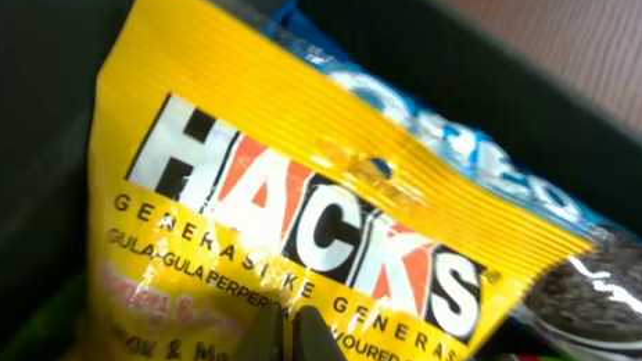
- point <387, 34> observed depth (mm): 147
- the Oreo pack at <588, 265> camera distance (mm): 132
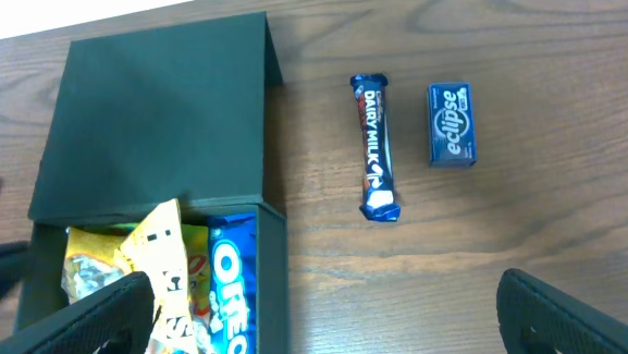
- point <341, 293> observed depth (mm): 317
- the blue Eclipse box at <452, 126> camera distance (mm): 316
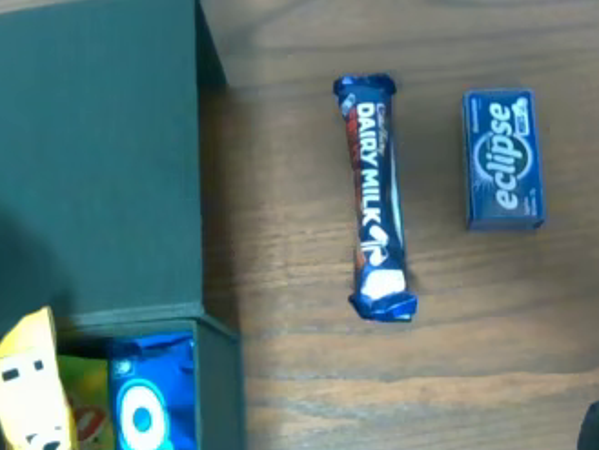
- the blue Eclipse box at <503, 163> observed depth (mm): 324
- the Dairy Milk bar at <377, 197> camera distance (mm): 318
